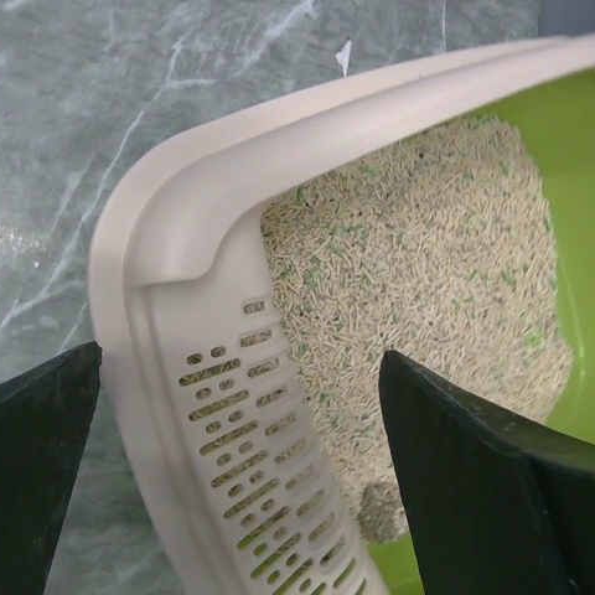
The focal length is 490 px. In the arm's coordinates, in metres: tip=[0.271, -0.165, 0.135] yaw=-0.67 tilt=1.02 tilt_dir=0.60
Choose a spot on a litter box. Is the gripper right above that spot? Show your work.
Litter box: pixel (251, 517)
Going straight down, the gripper lands at: (207, 354)
Error right in the image ≈ 0.020 m
Error up in the image ≈ -0.063 m
Image right, in the arm's axes = (cos(yaw), sin(yaw)) = (cos(-0.67), sin(-0.67)) = (0.784, -0.621)
Image up, in the arm's axes = (-sin(yaw), cos(yaw)) = (0.621, 0.784)
Move = error right × image right + error up × image up = 0.020 × (0.784, -0.621) + (-0.063) × (0.621, 0.784) = (-0.023, -0.062) m
Goal = tip + move = (0.271, -0.165) + (-0.023, -0.062) = (0.248, -0.227) m
Distance to move = √((-0.023)² + (-0.062)²) = 0.066 m
Lined up (within 0.02 m)? 0.066 ≥ 0.02, so no
